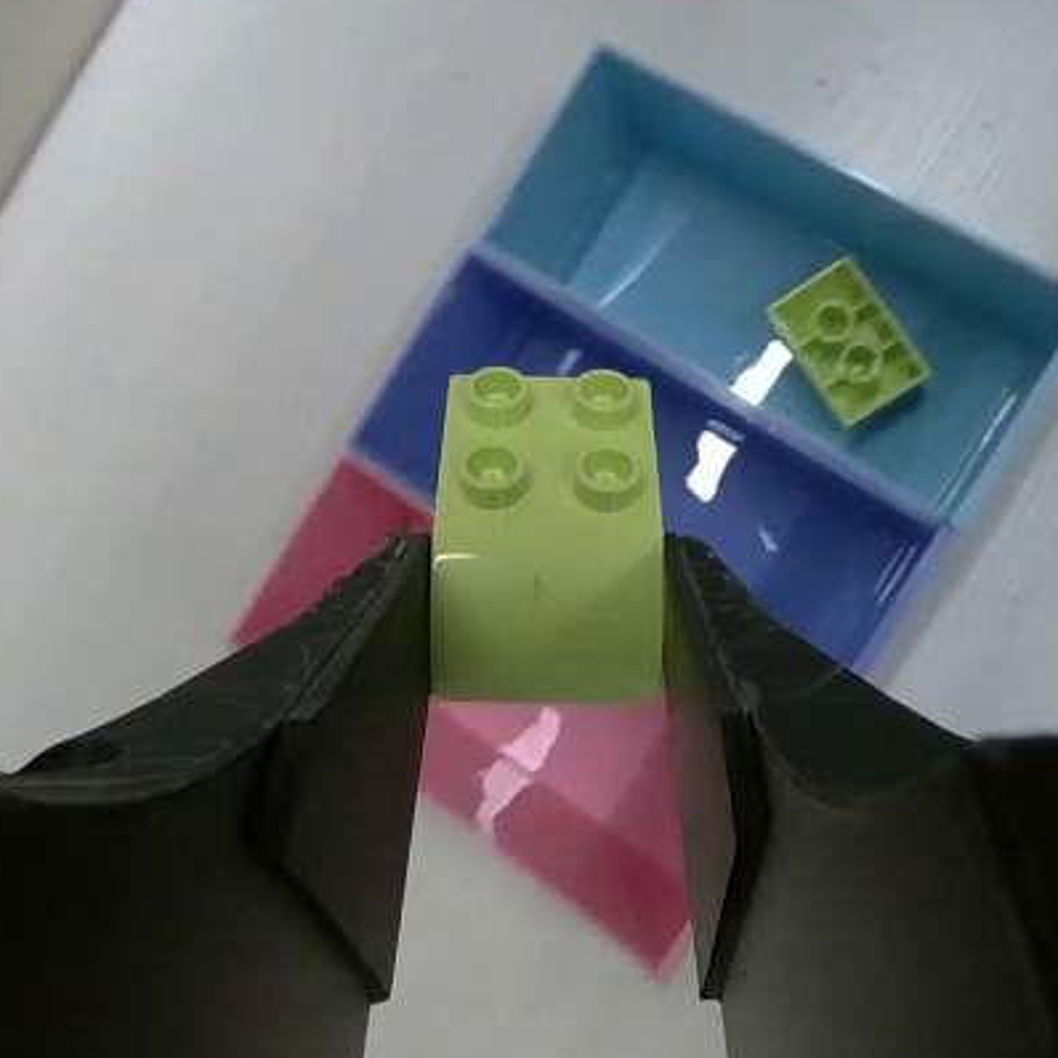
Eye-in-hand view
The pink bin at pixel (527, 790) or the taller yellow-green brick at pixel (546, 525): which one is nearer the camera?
The taller yellow-green brick.

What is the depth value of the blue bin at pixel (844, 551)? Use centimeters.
35.0 cm.

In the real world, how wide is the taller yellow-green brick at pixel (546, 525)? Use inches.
1.2 in.

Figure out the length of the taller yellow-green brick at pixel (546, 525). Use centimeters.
5.0 cm.

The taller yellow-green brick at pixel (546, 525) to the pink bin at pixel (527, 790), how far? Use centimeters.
23.6 cm.

